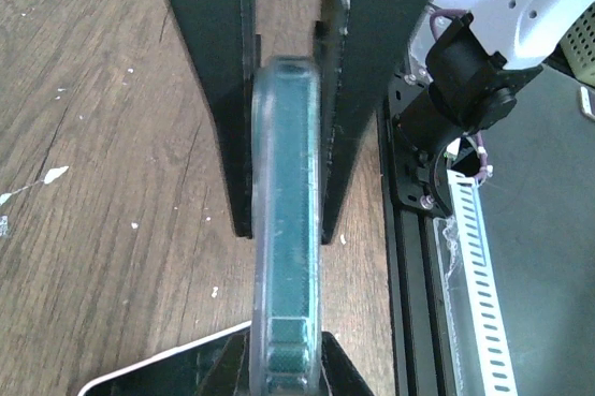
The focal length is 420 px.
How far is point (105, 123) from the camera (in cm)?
34.7
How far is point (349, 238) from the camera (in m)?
0.388
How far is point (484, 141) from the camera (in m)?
0.543
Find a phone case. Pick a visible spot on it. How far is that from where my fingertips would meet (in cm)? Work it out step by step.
Where the fingertips would meet: at (281, 359), depth ≈ 9.5 cm
Phone case: at (286, 246), depth ≈ 7.0 cm
Ahead = object depth − fingertip depth = 7.0 − 9.5 = -2.5 cm
Right of the fingertips ≈ 0.1 cm
Down from the fingertips ≈ -2.8 cm
Total distance = √(ahead² + right² + down²) = √((-2.5)² + 0.1² + (-2.8)²) = 3.8 cm
